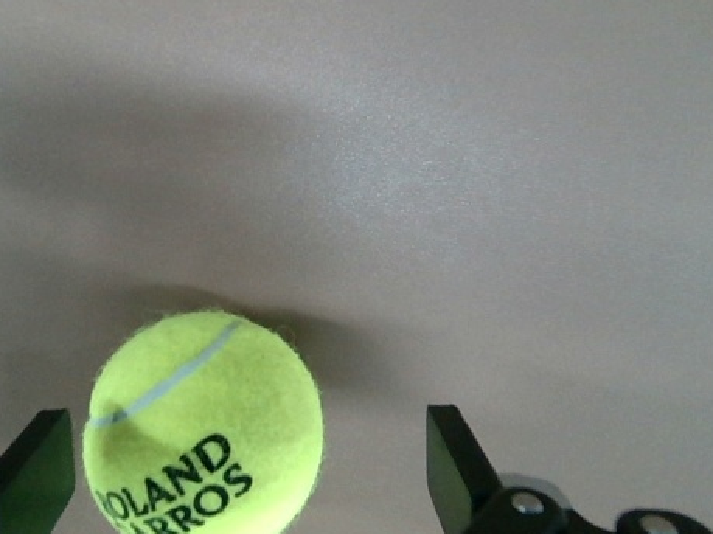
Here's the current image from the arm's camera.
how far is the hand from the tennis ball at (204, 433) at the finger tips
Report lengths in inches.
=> 1in
